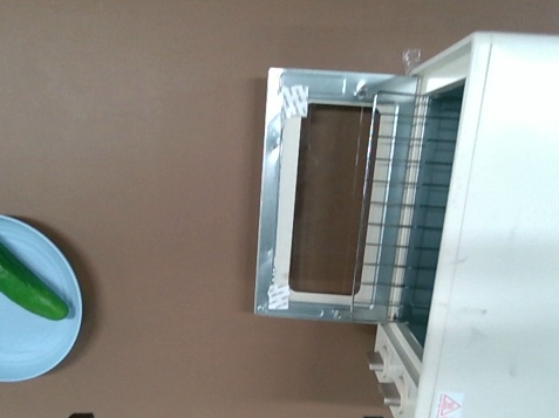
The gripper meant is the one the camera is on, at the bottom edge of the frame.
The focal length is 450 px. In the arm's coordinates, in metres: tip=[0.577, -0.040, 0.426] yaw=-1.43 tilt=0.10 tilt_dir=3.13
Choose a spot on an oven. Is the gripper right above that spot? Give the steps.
Oven: pixel (530, 249)
Going straight down, the gripper lands at: (263, 232)
Gap right in the image ≈ 0.221 m
Gap up in the image ≈ 0.010 m, ignoring height (the point only appears below the landing spot because of the viewpoint)
Image right, in the arm's axes = (cos(yaw), sin(yaw)) = (cos(-1.43), sin(-1.43)) = (0.140, -0.990)
Image up, in the arm's axes = (-sin(yaw), cos(yaw)) = (0.990, 0.140)
Move = gap right * image right + gap up * image up = 0.221 * (0.140, -0.990) + 0.010 * (0.990, 0.140) = (0.041, -0.217) m
Target = tip + move = (0.577, -0.040) + (0.041, -0.217) = (0.618, -0.257) m
Length of the move = sqrt(0.041^2 + (-0.217)^2) = 0.221 m
Lined up (within 0.02 m)? 0.221 >= 0.02, so no
